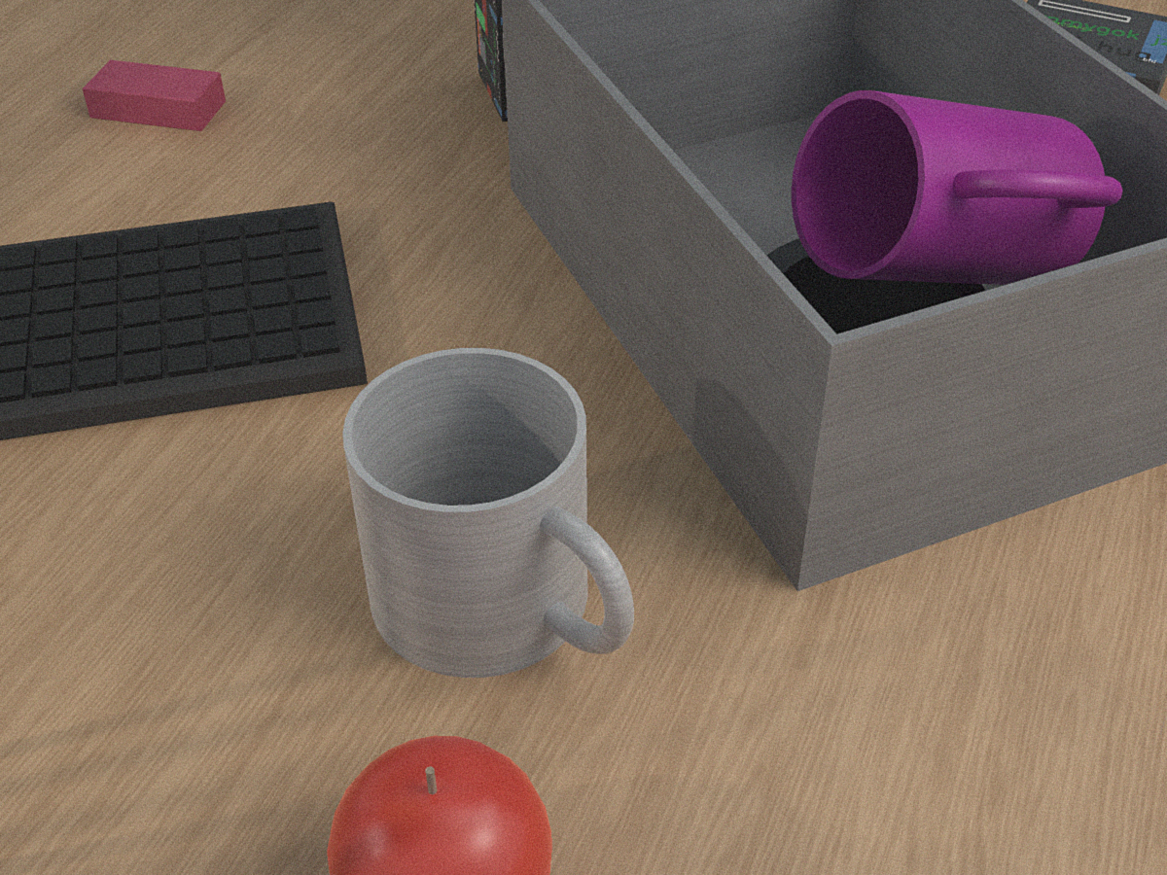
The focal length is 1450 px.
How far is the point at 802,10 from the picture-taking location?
0.749m

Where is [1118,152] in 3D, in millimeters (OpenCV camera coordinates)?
(223, -119, 607)

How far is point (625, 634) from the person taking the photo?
48.3 cm

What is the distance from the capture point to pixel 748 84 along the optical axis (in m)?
0.766

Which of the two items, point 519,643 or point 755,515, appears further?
point 755,515

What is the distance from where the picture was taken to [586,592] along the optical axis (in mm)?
545

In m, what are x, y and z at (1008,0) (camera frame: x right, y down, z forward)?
(0.189, -0.194, 0.645)

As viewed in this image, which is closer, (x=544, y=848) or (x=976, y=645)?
(x=544, y=848)

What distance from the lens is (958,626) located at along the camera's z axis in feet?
1.762

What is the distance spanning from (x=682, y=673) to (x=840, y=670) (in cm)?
5.7

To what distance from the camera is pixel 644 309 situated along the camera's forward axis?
0.619m

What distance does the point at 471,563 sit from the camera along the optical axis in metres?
0.480

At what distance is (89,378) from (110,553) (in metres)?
0.091

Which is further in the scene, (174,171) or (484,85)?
(484,85)

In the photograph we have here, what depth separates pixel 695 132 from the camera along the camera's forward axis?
0.772 metres

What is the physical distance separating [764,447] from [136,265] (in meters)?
0.319

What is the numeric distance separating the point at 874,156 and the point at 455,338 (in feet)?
0.668
